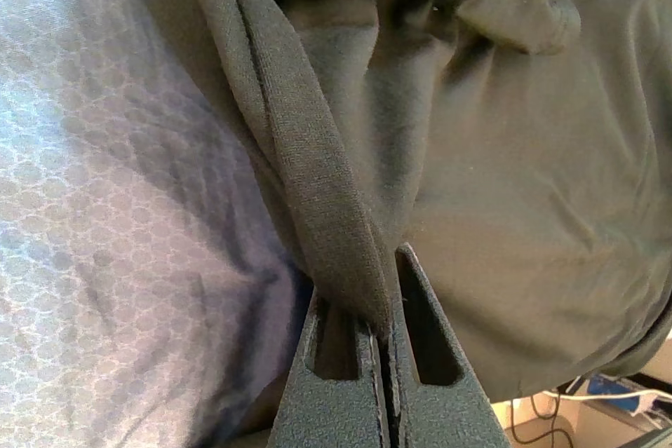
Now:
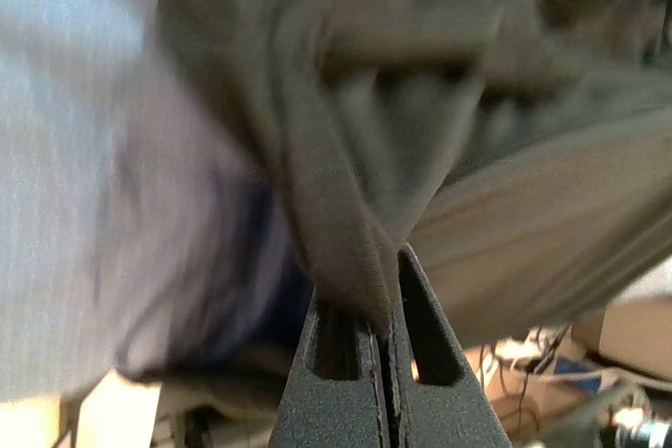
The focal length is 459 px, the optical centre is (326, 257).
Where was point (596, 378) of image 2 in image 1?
[634, 398]
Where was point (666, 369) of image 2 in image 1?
out of view
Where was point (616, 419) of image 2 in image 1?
out of view
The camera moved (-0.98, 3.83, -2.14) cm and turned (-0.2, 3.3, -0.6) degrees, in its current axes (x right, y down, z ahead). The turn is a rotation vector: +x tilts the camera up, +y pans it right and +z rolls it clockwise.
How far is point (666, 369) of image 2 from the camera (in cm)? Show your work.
Same point in image 1: out of view, so can't triangulate
Depth by eye ≈ 105.1 cm
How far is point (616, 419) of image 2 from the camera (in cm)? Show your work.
Same point in image 1: out of view, so can't triangulate
Depth by eye ≈ 49.3 cm
